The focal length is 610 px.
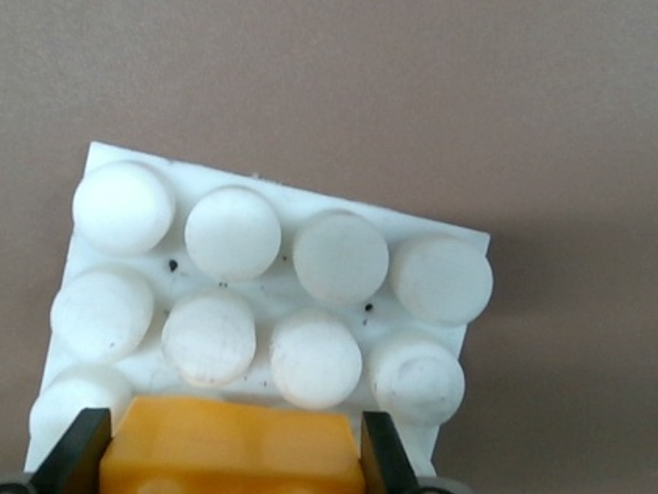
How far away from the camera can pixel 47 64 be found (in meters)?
0.175

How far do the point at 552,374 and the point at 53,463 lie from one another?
0.161 m

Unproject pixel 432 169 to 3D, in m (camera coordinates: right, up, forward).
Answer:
(0.033, 0.025, 0.198)

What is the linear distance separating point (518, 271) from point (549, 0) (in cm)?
8.8

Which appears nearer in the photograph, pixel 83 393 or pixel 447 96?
pixel 83 393

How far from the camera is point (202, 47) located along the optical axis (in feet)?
0.594

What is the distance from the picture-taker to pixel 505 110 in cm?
19.8

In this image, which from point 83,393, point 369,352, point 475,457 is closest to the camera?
point 83,393

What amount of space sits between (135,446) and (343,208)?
0.092m

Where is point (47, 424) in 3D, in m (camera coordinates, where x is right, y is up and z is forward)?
(-0.081, -0.051, 0.170)

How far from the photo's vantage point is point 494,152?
0.655 feet

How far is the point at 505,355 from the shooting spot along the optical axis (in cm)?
21.2

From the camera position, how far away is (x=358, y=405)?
19.3 centimetres

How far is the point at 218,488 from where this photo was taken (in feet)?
0.439

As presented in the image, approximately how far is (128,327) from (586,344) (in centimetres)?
15.1

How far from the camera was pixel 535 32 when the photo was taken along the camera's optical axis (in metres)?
0.195

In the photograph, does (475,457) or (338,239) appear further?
(475,457)
